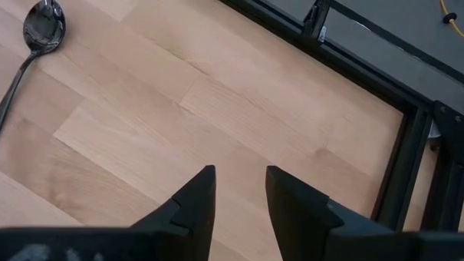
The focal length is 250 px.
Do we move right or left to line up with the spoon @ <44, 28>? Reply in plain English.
Compared with the jaws, the spoon @ <44, 28> is off to the left.

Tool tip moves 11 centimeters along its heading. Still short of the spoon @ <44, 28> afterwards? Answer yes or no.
Yes.

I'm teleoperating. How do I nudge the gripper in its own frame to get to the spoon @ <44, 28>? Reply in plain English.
In the gripper's own frame, the offset from the fingertips to the spoon @ <44, 28> is 18.4 centimeters left, 7.3 centimeters up and 17.3 centimeters forward.

